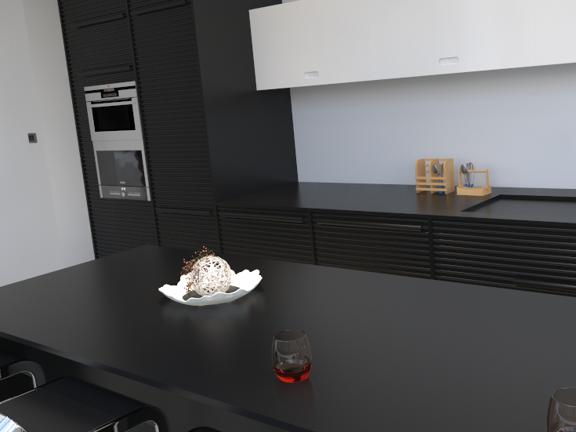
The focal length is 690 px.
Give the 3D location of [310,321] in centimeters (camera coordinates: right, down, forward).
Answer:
(7, 31, 202)

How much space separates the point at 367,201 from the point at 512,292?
6.06ft

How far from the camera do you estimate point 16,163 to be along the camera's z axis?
5.32m

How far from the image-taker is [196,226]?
14.9 feet

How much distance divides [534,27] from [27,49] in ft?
11.2

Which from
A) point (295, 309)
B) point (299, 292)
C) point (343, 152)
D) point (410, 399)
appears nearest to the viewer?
point (410, 399)

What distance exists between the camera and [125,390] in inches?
94.8

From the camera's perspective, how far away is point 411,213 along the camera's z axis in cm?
344

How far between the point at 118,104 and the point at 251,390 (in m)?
3.52

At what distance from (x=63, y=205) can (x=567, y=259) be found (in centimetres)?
359

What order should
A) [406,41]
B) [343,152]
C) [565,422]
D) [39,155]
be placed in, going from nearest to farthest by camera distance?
[565,422], [406,41], [343,152], [39,155]

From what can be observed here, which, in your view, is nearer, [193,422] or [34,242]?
[193,422]

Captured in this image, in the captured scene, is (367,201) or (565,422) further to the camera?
(367,201)

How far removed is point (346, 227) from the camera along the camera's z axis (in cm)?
372

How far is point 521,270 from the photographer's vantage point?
313 centimetres

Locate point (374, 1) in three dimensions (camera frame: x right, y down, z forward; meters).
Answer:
(0.49, -1.20, 3.87)

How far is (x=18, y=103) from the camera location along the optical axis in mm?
5125

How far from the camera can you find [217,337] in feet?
6.45

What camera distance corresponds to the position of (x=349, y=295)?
88.0 inches

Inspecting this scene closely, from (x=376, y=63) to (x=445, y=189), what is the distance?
0.81m

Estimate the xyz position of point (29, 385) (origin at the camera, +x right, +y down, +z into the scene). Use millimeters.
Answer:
(-1056, 691, 2866)

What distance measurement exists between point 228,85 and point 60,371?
2274 millimetres

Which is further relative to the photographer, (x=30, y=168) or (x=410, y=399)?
(x=30, y=168)
